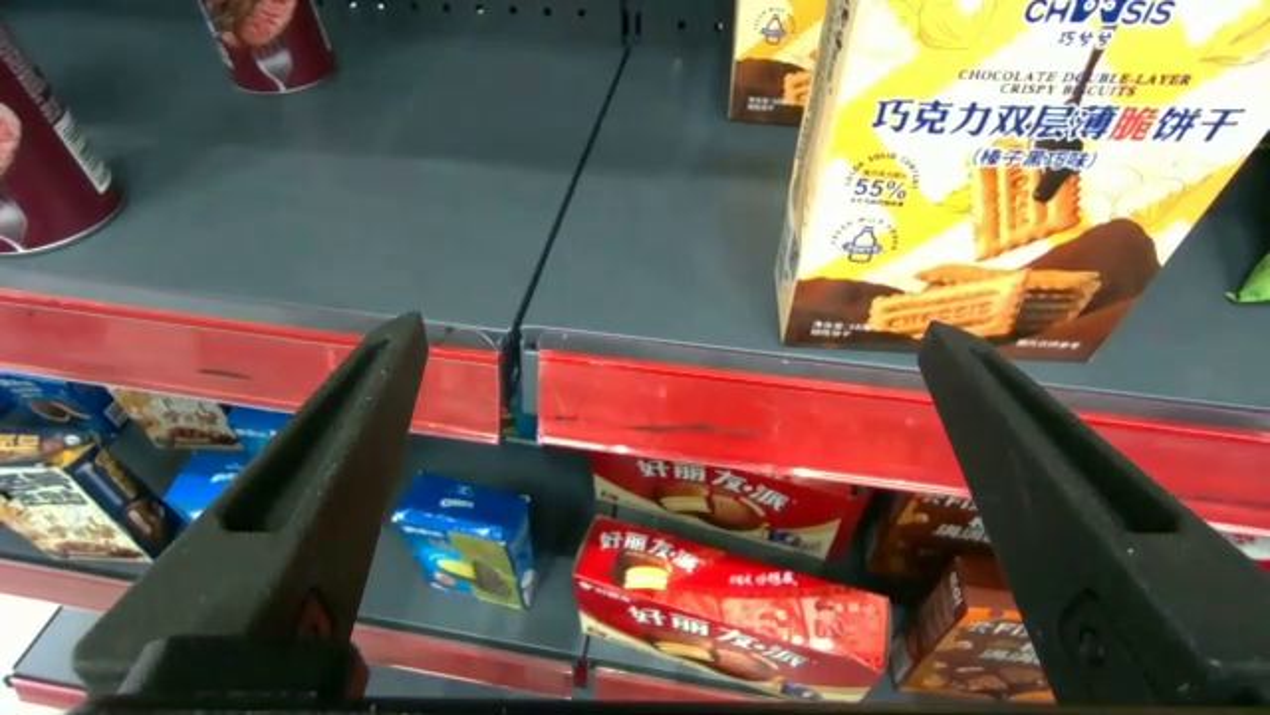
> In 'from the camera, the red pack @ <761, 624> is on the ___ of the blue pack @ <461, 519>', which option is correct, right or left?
right
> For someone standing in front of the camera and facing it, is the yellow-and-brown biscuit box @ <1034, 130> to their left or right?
left
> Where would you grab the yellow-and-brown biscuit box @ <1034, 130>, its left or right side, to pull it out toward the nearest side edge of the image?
right
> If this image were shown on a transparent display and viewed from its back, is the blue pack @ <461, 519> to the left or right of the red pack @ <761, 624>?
right
